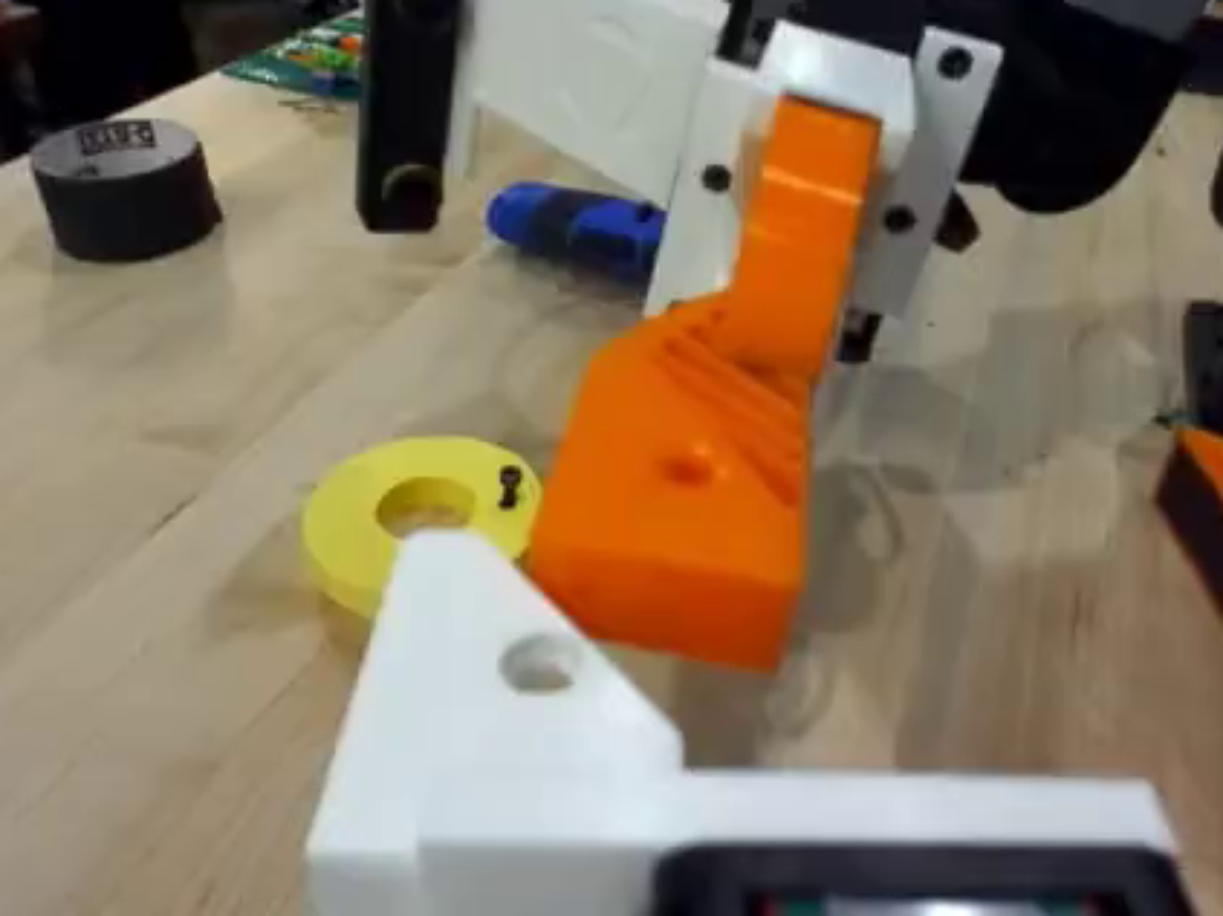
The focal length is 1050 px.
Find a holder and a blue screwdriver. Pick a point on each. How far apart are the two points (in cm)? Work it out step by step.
Holder: pixel (516, 715), depth ≈ 13.5 cm
Blue screwdriver: pixel (582, 221), depth ≈ 55.6 cm
Offset in the image plane ≈ 14.1 cm
Depth offset = 55.6 − 13.5 = 42.1 cm
Total distance = √(offset in the image plane² + depth offset²) = √(14.1² + 42.1²) = 44.4 cm
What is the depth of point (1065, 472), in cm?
45.8
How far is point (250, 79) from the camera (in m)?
0.796
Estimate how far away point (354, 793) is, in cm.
12.3
